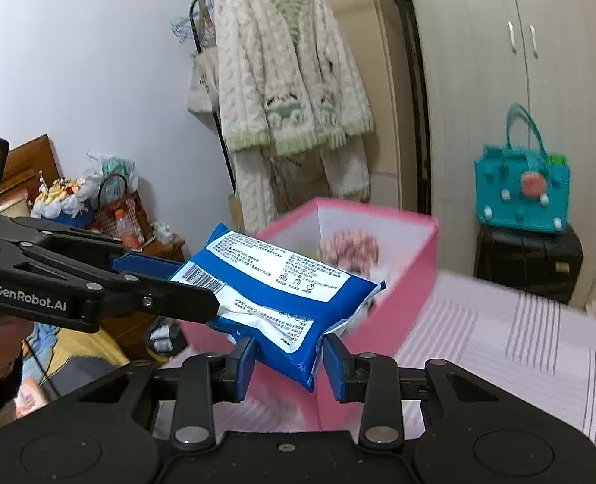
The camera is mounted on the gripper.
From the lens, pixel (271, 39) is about 86.5 centimetres away.
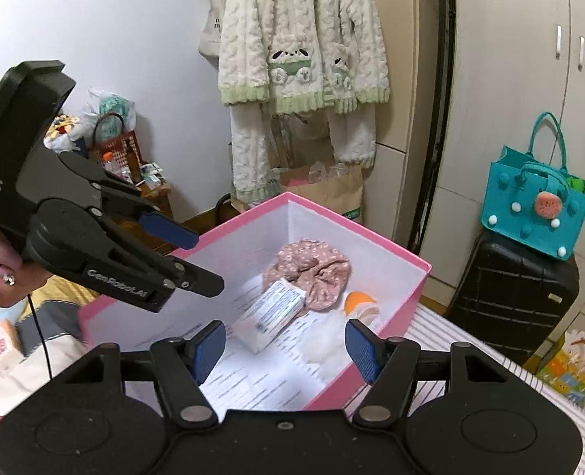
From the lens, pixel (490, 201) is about 66.8 centimetres away.
